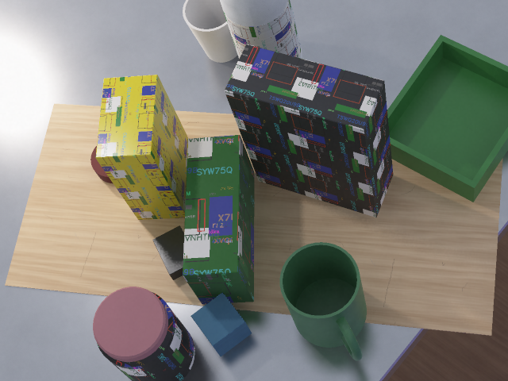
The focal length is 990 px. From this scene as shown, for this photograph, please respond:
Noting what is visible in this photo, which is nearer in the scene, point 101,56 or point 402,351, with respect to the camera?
point 402,351

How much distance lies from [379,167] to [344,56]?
0.22 metres

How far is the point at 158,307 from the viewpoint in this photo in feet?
3.27

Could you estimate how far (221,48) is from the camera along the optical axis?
122.3cm

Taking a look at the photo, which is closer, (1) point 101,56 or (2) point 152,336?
(2) point 152,336

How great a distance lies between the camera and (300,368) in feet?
3.53

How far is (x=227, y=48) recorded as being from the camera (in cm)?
122.8

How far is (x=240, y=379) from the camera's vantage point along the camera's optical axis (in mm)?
1081

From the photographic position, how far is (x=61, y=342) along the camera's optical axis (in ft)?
3.72

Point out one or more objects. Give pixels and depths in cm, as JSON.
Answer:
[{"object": "block", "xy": [221, 324], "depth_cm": 106.4}]

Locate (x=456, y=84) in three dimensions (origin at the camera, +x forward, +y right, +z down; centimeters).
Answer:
(118.4, 24.1, -12.6)

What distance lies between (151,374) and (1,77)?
1.622 feet

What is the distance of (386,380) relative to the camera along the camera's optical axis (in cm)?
107.4

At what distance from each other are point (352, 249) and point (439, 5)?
0.34 meters

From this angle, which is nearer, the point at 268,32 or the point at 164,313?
the point at 164,313

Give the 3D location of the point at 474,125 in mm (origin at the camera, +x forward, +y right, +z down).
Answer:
(1158, 257, -75)

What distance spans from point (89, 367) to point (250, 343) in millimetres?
185

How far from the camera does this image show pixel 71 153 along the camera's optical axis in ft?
4.06
